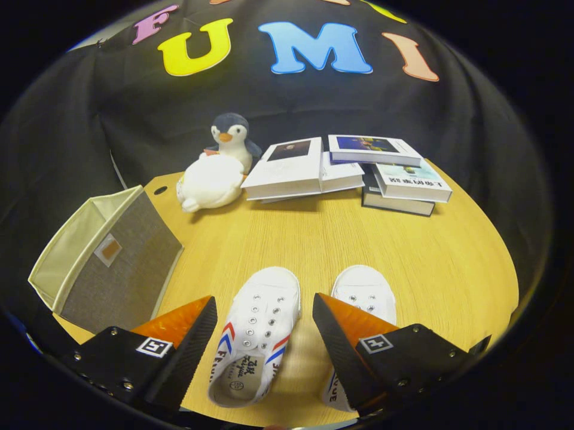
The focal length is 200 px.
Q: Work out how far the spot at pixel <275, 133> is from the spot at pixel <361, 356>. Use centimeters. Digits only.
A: 73.7
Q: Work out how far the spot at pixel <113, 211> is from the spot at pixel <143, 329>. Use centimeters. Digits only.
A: 33.2
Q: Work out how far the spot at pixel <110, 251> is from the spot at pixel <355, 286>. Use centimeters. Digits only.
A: 32.2
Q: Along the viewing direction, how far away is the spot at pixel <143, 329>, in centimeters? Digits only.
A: 6.8
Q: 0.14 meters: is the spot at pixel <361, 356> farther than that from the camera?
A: Nope
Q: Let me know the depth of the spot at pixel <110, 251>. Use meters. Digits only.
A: 0.176
